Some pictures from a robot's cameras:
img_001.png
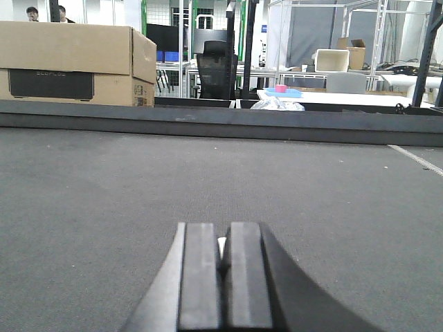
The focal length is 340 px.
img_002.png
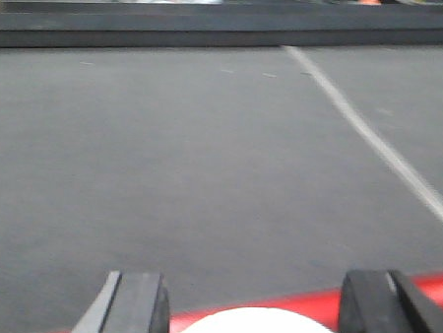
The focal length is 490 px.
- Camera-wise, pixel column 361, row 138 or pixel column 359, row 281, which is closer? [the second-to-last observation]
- Of pixel column 359, row 281 and pixel column 361, row 138, the one nearer the lens is pixel column 359, row 281.
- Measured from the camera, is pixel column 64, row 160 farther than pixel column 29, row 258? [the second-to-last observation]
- Yes.
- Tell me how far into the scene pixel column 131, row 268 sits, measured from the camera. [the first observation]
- Pixel column 131, row 268 appears at a camera distance of 39.8 cm.
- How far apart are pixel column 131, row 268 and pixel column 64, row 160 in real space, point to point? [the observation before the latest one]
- Pixel column 131, row 268 and pixel column 64, row 160 sit about 44.2 cm from each other.
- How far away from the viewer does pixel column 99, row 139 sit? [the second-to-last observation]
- The camera sees pixel column 99, row 139 at a depth of 92.4 cm.
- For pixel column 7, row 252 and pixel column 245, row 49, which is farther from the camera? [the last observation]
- For pixel column 7, row 252 versus pixel column 245, row 49, the deeper object is pixel column 245, row 49.
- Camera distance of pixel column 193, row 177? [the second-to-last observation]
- Relative to the camera, pixel column 193, row 177 sits at a depth of 69.3 cm.
